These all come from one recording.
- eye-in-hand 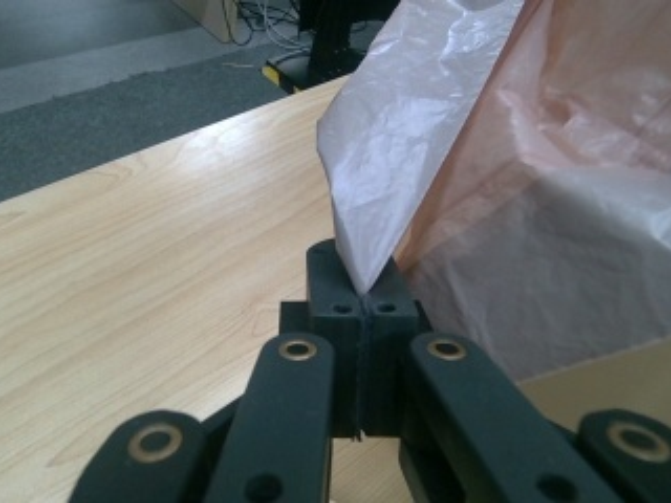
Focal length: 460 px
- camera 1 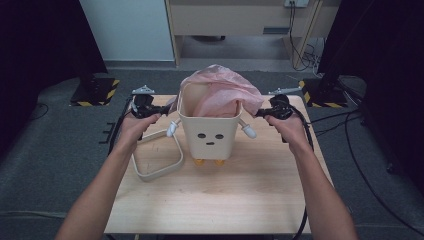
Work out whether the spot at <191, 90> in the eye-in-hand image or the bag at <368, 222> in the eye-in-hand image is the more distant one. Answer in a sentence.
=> Between the spot at <191, 90> in the eye-in-hand image and the bag at <368, 222> in the eye-in-hand image, the more distant from the lens is the spot at <191, 90> in the eye-in-hand image.
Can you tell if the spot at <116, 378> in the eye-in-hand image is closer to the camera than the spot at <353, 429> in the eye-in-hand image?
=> Nope
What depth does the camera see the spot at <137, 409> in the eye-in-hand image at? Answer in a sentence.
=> The depth of the spot at <137, 409> in the eye-in-hand image is 24.0 cm.
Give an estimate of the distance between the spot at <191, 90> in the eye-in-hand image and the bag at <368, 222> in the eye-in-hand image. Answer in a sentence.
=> From the spot at <191, 90> in the eye-in-hand image to the bag at <368, 222> in the eye-in-hand image it is 147.0 cm.
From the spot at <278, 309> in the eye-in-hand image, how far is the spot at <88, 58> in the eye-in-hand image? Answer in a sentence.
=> The real-world distance between the spot at <278, 309> in the eye-in-hand image and the spot at <88, 58> in the eye-in-hand image is approximately 148.0 cm.
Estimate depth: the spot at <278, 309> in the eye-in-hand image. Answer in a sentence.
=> Seen from the camera, the spot at <278, 309> in the eye-in-hand image lies at a depth of 30.1 cm.
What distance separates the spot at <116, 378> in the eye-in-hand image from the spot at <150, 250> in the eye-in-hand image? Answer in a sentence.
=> distance from the spot at <116, 378> in the eye-in-hand image to the spot at <150, 250> in the eye-in-hand image is roughly 9.3 cm
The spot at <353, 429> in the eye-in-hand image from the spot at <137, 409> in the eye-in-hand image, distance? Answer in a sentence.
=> The real-world distance between the spot at <353, 429> in the eye-in-hand image and the spot at <137, 409> in the eye-in-hand image is approximately 19.9 cm.
